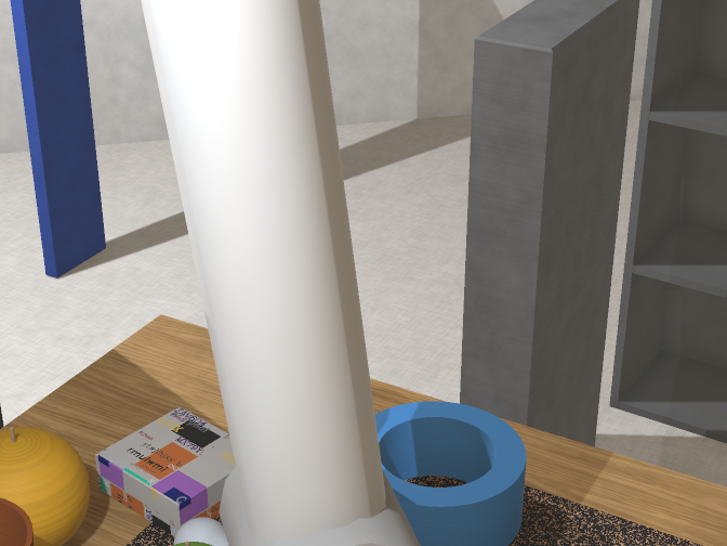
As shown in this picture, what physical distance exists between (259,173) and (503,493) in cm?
37.6

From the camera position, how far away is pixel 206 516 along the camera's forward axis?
843 mm

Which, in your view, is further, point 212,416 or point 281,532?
point 212,416

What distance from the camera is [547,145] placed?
1856 millimetres

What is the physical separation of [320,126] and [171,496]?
1.297 ft

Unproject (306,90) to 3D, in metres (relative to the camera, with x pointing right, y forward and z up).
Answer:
(-0.021, 0.486, 0.067)

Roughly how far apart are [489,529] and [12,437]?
29.6 cm

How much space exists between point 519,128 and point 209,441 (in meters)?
1.08

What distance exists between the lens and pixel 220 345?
1.781 feet

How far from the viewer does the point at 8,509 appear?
0.70m

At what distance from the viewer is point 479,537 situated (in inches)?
31.72

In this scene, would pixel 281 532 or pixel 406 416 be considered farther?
pixel 406 416

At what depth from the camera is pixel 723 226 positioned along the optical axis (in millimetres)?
2582

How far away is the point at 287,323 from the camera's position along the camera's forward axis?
1.719ft

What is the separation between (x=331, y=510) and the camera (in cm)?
57.4

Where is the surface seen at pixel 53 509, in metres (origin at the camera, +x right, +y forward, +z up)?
(-0.185, 0.786, -0.141)

